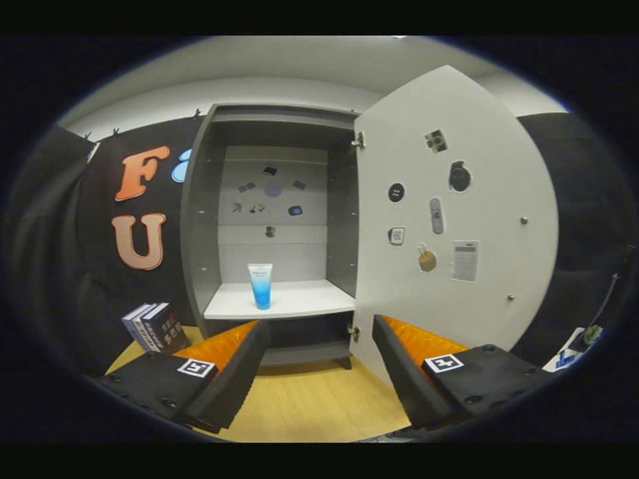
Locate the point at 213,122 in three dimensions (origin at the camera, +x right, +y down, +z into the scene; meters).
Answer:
(-0.249, -0.322, 0.402)

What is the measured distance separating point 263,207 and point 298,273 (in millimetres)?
282

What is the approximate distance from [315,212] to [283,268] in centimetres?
24.7

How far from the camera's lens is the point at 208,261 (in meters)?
0.506

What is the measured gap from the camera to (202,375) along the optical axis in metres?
0.062

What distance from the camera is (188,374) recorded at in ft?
0.197

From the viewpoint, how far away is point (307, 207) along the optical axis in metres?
0.751

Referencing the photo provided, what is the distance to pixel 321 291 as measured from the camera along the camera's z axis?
0.631 m

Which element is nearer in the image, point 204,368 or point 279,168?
point 204,368

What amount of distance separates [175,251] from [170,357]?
32.22 inches

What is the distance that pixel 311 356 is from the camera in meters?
0.560

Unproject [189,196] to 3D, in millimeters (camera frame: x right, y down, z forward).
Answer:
(-244, -95, 351)

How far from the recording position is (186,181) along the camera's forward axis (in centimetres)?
34.9

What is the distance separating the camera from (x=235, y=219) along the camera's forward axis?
67.7 cm

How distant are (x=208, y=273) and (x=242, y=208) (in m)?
0.289

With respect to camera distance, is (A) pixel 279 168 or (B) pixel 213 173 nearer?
(B) pixel 213 173

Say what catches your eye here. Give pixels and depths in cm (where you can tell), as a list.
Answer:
- small tube [260, 285]: 44.9 cm
- white shelf [301, 299]: 54.5 cm
- tall grey cabinet [201, 219]: 44.7 cm
- light wooden table [301, 406]

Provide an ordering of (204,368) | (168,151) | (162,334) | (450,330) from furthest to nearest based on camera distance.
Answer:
(168,151) → (162,334) → (450,330) → (204,368)
